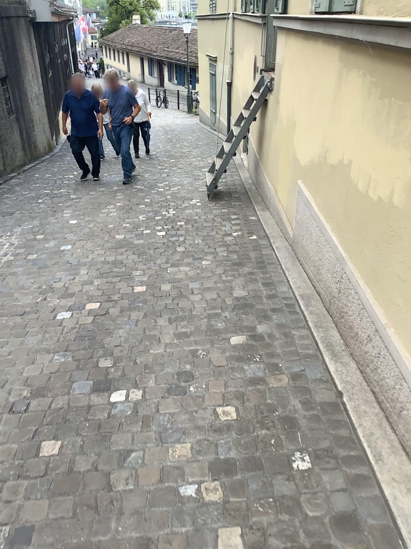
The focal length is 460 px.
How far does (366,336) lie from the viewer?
6.70ft

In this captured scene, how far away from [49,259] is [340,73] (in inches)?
110

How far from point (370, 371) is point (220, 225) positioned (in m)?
2.95

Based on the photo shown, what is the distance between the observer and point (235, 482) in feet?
5.64

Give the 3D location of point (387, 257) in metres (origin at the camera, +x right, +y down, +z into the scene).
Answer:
(0.78, -0.05, 1.95)

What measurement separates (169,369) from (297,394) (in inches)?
27.1

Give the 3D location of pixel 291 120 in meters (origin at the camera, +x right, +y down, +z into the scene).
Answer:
(0.74, -1.27, 3.92)

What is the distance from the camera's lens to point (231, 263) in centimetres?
374

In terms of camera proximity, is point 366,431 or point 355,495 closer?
point 355,495

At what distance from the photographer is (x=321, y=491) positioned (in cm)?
167

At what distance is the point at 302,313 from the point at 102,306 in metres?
1.34

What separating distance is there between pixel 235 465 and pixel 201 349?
86 centimetres

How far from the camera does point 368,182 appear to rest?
6.95 ft

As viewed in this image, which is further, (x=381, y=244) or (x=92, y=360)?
(x=92, y=360)

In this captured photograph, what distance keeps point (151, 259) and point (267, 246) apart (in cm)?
104

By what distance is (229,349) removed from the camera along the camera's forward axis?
8.45ft

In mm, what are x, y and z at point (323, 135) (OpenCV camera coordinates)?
(748, -840, 2881)

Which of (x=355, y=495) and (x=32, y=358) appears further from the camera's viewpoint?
(x=32, y=358)

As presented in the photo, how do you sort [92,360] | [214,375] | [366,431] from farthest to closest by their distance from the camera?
[92,360]
[214,375]
[366,431]

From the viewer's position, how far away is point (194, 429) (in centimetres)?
201

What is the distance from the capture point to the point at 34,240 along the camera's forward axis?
4543mm

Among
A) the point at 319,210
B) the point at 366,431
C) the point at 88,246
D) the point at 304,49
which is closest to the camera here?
the point at 366,431

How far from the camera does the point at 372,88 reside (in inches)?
80.8
